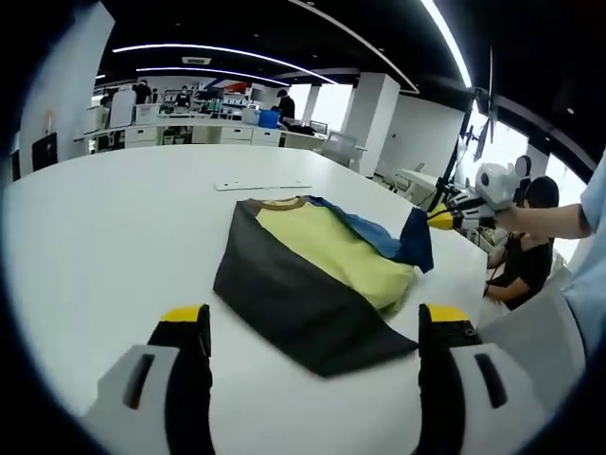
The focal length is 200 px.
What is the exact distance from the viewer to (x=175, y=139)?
3.450 metres

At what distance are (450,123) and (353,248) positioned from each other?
5.174m

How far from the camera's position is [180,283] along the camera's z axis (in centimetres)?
19.5

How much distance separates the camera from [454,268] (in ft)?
1.278

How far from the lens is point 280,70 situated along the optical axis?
5.073 m

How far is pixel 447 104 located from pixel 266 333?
5.557 meters

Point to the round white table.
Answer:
(114,238)

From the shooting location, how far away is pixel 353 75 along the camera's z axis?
423.1 cm

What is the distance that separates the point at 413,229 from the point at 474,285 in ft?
0.826

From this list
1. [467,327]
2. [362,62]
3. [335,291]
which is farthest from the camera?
[362,62]

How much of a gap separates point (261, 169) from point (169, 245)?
0.471 m

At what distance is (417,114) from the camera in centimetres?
407.1

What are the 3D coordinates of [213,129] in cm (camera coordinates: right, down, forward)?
(-132.7, -125.0, 224.1)

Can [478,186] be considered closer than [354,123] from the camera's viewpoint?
Yes

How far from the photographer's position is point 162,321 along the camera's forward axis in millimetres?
71

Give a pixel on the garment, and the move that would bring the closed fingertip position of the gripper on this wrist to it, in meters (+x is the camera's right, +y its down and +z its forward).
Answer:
(312, 275), offset (0.003, 0.016, 0.122)

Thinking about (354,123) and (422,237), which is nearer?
(422,237)

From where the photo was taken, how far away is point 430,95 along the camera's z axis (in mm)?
3655

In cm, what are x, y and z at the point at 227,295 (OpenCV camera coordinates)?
(-9.5, 8.2, 20.0)
